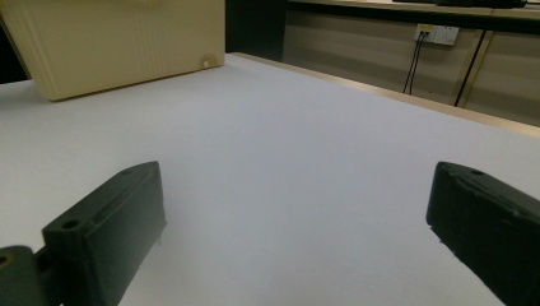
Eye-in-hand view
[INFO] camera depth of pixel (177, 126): 352 mm
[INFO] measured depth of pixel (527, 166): 283 mm
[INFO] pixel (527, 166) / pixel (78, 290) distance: 380 mm
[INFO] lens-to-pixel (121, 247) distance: 67 mm
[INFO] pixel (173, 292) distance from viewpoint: 166 mm
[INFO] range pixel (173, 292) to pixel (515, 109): 1555 mm
